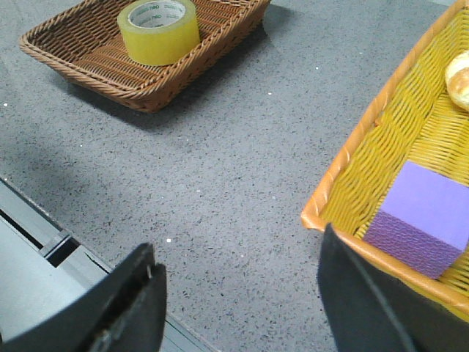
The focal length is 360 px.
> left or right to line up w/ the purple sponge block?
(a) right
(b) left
(a)
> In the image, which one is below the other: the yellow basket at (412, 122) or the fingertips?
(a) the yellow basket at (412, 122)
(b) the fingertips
(b)
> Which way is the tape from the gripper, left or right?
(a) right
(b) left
(b)
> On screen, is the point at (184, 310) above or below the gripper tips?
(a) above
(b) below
(b)
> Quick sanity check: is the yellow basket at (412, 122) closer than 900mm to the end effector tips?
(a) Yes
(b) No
(a)
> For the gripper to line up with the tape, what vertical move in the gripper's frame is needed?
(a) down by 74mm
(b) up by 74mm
(b)
